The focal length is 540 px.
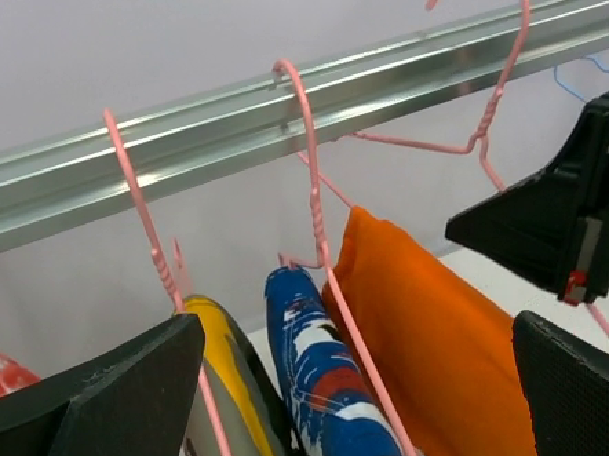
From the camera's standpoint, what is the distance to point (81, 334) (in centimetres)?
70.7

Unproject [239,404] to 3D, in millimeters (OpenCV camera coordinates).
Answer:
(-44, 119, 362)

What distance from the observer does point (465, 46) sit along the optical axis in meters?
0.27

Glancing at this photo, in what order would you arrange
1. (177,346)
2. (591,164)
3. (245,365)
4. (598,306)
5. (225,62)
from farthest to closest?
(598,306)
(225,62)
(245,365)
(591,164)
(177,346)

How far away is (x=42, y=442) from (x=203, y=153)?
178 millimetres

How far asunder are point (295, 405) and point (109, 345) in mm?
432

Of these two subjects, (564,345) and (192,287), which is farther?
(192,287)

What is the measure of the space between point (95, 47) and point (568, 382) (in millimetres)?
524

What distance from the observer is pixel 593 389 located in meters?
0.09

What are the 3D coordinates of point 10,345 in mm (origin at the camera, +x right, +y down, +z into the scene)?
(-357, 143, 673)

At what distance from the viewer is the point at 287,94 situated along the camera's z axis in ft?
0.81

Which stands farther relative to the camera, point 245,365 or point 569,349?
point 245,365

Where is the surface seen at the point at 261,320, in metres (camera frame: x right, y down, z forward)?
(-0.065, 0.140, 0.815)

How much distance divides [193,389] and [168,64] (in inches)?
18.61

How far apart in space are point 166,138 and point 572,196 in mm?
196

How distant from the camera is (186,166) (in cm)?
24.4

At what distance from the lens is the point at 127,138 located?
9.12 inches

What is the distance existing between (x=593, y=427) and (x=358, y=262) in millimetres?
353

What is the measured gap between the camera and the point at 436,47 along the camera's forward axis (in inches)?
10.64

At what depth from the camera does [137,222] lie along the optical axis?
65.2 centimetres

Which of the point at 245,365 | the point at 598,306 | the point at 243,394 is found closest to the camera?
the point at 243,394

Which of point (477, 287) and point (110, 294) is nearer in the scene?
point (110, 294)

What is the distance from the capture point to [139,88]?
0.56 metres
